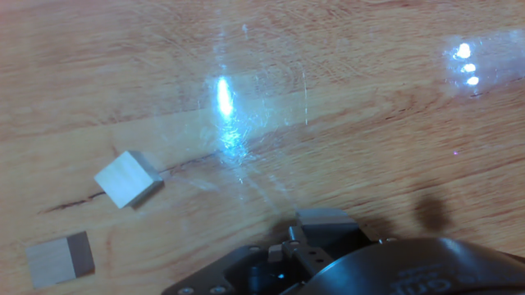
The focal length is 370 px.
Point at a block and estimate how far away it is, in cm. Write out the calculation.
Position in the image: (128, 179)
Opposite edges: (114, 161), (143, 196)
Apparent size = √((143 - 114)² + (196 - 161)²) = 45 px
True size ≈ 3.2 cm
Distance = focal length · true size / apparent size = 370 · 3.2 / 45 = 26.3 cm
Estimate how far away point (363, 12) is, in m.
0.30
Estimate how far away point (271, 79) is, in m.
0.30
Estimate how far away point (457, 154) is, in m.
0.30
